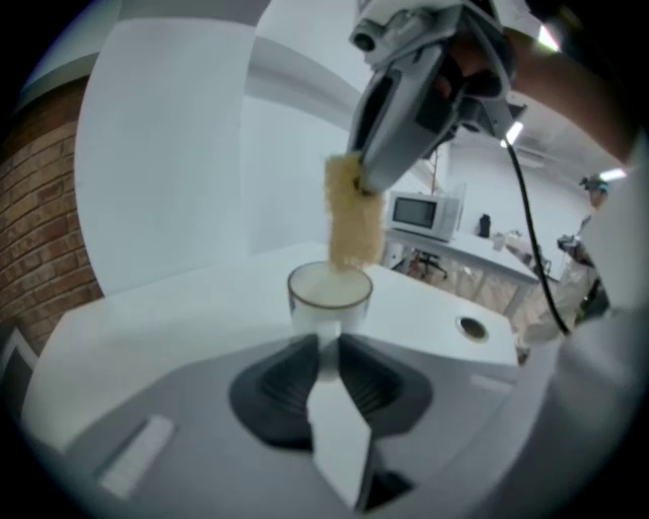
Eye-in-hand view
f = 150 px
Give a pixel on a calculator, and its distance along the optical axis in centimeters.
There isn't a calculator in this view.

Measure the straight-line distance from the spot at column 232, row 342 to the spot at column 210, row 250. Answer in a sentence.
They're about 29.2cm apart.

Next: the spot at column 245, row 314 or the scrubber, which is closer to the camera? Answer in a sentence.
It looks like the scrubber is nearer.

